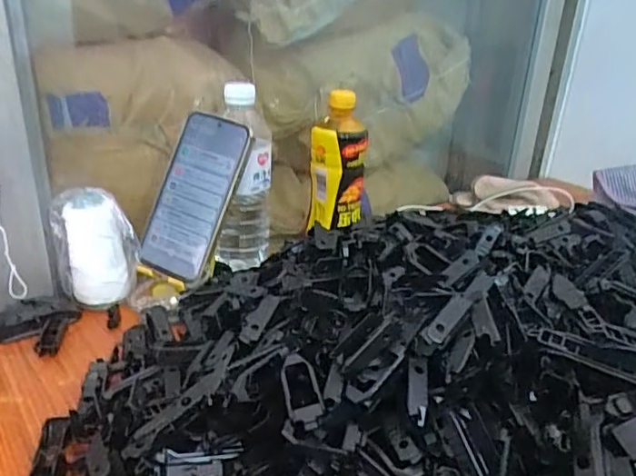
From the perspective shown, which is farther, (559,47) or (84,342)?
(559,47)

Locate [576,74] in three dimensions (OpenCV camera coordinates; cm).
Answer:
(48.7, -30.9, 102.6)

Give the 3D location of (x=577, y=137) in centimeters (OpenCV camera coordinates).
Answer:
(52.0, -20.1, 109.2)

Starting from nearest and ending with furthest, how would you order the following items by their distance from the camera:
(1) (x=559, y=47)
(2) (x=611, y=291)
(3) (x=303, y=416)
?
(3) (x=303, y=416) → (2) (x=611, y=291) → (1) (x=559, y=47)

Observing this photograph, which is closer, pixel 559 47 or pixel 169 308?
pixel 169 308

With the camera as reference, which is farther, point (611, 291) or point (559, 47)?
point (559, 47)

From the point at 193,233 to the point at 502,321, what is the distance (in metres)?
0.30

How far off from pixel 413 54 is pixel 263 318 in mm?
615

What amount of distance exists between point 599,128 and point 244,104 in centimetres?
80.4

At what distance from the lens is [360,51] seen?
78.7 cm

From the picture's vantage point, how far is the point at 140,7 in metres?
0.59

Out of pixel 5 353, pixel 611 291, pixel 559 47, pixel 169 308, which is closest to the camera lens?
pixel 611 291

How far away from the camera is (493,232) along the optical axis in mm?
476

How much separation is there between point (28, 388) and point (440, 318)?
33.6 centimetres

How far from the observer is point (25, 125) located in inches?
19.27

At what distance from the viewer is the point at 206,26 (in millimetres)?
785

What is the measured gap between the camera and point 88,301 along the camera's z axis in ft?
1.77

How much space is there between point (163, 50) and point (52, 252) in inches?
10.89

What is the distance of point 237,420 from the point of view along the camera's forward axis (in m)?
0.34

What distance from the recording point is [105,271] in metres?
0.53

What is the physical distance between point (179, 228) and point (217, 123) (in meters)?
0.11

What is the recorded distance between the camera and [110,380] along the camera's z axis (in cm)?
44.2

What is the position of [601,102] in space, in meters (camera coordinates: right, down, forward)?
(0.547, -0.262, 1.048)
